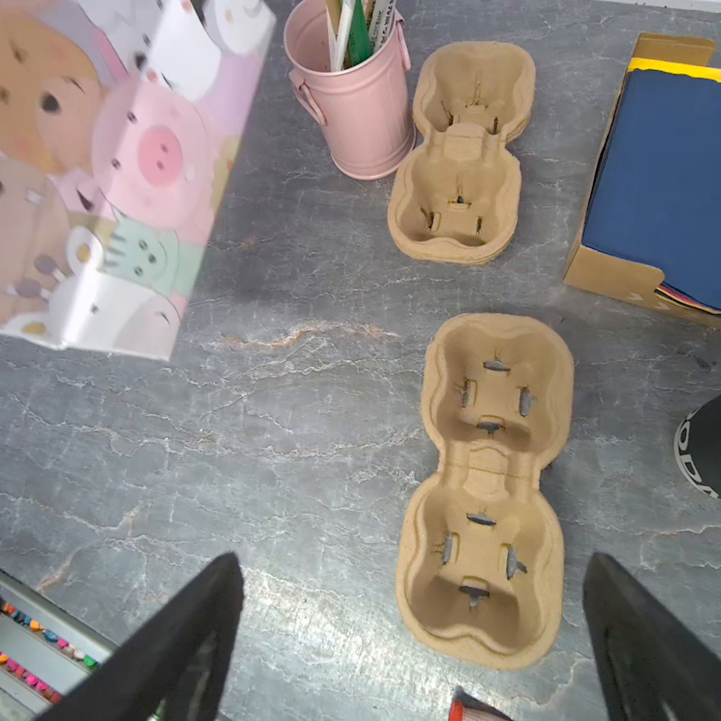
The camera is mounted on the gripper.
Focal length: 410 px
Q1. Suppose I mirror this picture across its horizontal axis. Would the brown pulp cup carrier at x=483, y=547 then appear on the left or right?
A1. right

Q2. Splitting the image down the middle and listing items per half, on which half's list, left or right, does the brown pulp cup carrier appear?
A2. right

